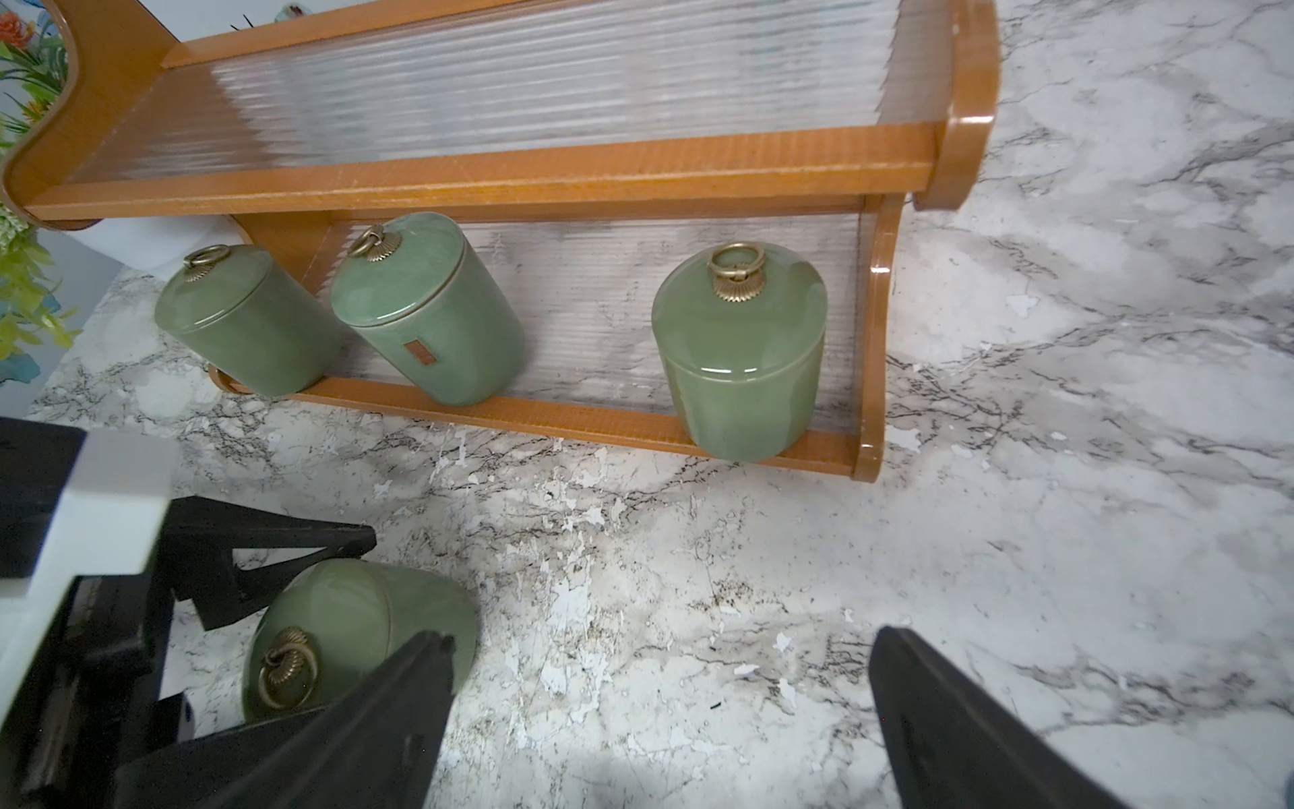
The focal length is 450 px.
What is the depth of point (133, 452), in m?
0.124
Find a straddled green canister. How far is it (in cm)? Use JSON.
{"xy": [231, 307], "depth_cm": 27.8}
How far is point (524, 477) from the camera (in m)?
0.298
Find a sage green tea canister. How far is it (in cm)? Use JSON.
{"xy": [738, 310], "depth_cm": 18.4}
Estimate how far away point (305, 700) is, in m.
0.173
